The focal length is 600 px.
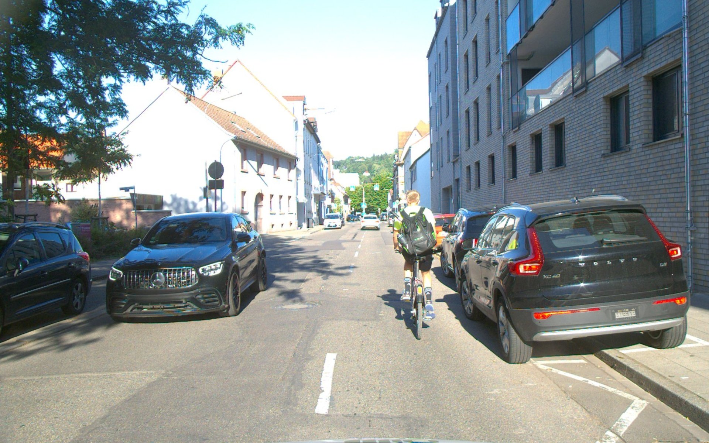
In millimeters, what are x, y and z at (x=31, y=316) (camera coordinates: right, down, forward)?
(-4691, 1345, 8496)

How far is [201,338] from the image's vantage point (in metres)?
7.62

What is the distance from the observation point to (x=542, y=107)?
60.3 feet

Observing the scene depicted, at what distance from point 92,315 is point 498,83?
18762 millimetres

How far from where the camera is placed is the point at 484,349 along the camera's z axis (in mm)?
7138

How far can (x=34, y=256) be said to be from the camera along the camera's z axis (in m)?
9.07

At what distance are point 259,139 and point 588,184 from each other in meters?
39.2

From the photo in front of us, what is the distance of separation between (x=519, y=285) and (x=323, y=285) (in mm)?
7470

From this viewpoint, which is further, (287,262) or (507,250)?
(287,262)

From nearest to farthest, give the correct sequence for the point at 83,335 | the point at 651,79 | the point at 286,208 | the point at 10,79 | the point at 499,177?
the point at 83,335 < the point at 10,79 < the point at 651,79 < the point at 499,177 < the point at 286,208

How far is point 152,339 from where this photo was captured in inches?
307

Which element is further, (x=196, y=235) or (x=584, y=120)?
(x=584, y=120)

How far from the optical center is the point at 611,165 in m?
13.2

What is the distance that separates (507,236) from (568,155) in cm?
996

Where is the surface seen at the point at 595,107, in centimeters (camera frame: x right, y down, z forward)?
(553, -247, 1406)

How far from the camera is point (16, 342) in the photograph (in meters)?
8.07

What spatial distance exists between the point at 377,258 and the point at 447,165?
21.2 m

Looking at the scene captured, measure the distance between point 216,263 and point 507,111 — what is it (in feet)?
53.3

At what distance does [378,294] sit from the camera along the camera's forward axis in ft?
38.0

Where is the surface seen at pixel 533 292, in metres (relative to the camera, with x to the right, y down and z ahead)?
(1.72, 0.70, 5.94)

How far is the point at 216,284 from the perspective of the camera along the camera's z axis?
9.20 m

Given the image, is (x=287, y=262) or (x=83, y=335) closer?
(x=83, y=335)

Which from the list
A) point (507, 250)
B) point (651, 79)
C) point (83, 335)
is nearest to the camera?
point (507, 250)
